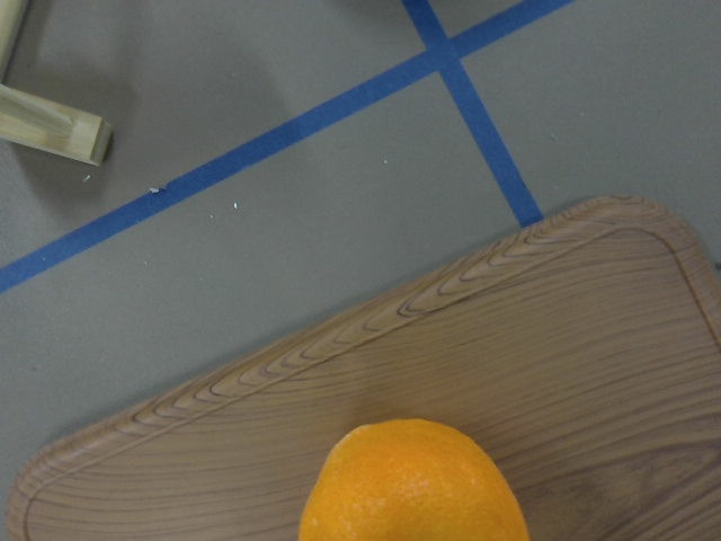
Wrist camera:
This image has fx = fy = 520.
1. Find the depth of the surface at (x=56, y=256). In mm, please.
~228 millimetres
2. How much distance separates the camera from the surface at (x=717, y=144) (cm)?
~21.3 centimetres
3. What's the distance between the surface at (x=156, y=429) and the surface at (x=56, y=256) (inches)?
~3.5 inches
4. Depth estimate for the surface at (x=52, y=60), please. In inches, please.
~9.1 inches
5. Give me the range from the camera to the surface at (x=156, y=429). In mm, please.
~208 millimetres
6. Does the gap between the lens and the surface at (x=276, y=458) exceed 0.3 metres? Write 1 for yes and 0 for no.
0
